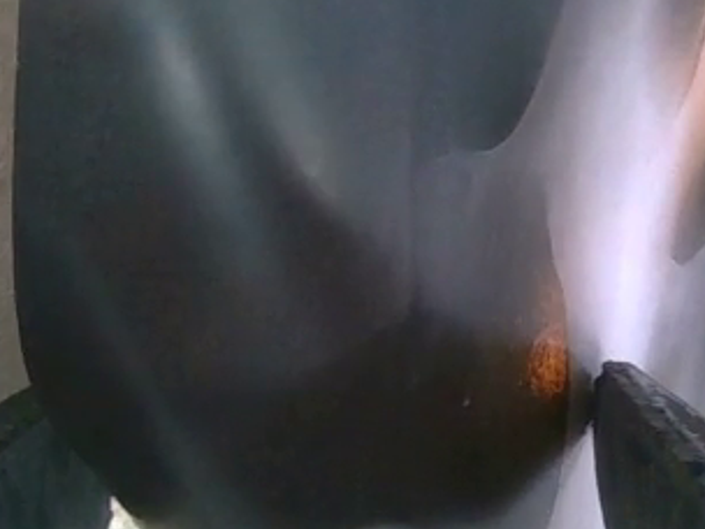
distance from camera to the spot at pixel (416,223)? Tell me briefly.
About 132 millimetres.
Depth check: which is nearer the camera, the spot at pixel (655,455) or the spot at pixel (478,84)? Tell me briefly.
the spot at pixel (655,455)
What depth would a depth sensor at the camera report for the spot at pixel (483,12)? Tell me briefly.
About 132 millimetres from the camera.
Which sits in front relative to the camera, the spot at pixel (330,400) or the spot at pixel (61,182)? Answer in a sentence.
The spot at pixel (61,182) is nearer.
I want to know how far the spot at pixel (156,56) is from the camera. Answer in a sentence.
It's about 107 millimetres away.
Could you work out the distance between the spot at pixel (330,400) and the spot at pixel (483,12)? Answer in a sentence.
I get 56 millimetres.
